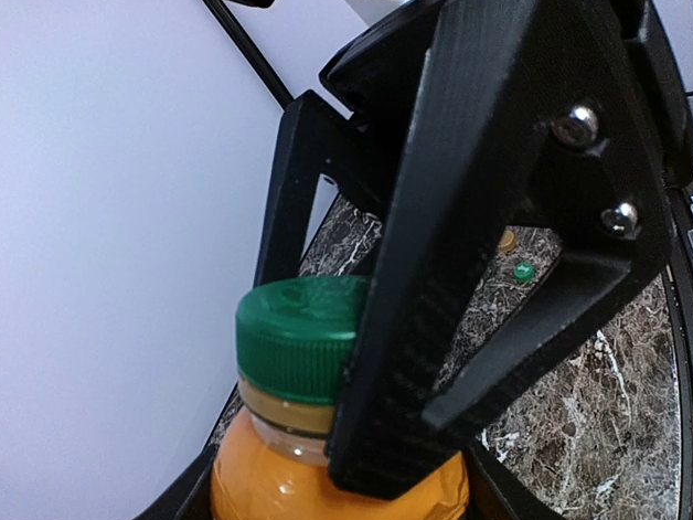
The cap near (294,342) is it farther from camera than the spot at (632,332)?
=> no
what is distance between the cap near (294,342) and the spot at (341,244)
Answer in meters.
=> Looks like 0.785 m.
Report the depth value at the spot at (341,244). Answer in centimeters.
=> The camera is 83.9 cm from the spot at (341,244).
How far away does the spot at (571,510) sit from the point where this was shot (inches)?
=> The depth is 10.7 in.
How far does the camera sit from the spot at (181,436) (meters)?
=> Depth: 0.596 m.
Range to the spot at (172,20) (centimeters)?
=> I'd say 68.0 cm.
